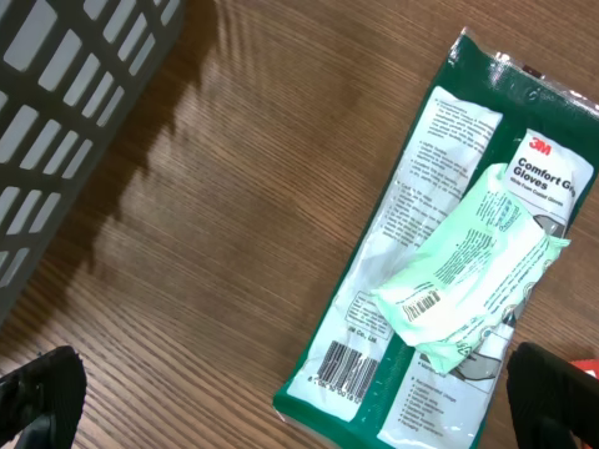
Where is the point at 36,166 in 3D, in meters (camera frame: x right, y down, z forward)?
(-0.138, -0.031, 0.211)

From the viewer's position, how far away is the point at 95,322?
281 millimetres

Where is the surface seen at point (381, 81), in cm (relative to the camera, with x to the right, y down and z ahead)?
(6.0, -10.5, 29.9)

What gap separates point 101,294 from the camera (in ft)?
0.924

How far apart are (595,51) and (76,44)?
1.165 ft

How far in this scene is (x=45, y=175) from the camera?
226 millimetres

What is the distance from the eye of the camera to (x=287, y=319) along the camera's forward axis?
286 mm

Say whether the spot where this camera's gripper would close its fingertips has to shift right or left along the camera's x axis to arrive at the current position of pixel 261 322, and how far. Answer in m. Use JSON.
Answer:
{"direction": "left", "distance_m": 0.025}

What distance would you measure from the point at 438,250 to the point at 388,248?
0.117 feet

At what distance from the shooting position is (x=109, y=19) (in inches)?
7.67

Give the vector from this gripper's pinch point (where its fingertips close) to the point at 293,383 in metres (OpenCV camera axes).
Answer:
(-0.002, 0.071, 0.171)

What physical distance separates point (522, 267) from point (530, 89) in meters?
0.138

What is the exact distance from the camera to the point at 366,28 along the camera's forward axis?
301 millimetres

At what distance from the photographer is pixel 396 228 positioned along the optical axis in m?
0.277

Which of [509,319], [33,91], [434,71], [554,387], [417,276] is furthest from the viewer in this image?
[434,71]

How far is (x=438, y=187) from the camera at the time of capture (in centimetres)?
28.0

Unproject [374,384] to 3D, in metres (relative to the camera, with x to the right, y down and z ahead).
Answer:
(0.051, 0.108, 0.271)

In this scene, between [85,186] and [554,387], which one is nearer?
[554,387]

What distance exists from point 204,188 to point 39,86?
126 millimetres

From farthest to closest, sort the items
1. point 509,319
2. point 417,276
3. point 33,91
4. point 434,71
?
point 434,71 > point 509,319 > point 417,276 > point 33,91

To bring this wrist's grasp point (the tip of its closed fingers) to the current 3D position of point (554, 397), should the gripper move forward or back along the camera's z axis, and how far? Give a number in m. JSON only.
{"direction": "back", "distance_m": 0.021}

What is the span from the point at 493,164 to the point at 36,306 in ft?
1.060

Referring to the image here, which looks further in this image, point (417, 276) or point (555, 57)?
point (555, 57)

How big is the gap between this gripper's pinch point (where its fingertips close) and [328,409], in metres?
0.196

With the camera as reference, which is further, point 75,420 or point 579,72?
point 579,72

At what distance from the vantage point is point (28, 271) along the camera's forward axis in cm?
27.2

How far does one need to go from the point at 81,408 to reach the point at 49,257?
233mm
